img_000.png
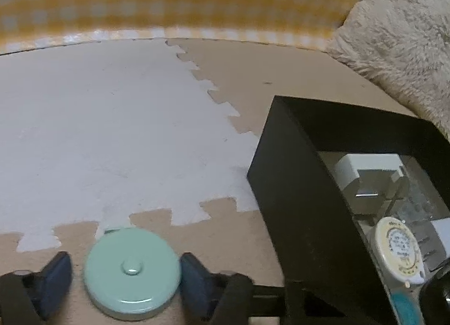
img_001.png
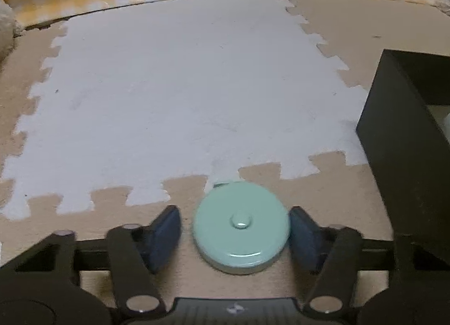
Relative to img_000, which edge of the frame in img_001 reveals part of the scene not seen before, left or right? Left
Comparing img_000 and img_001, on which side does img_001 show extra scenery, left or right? Left
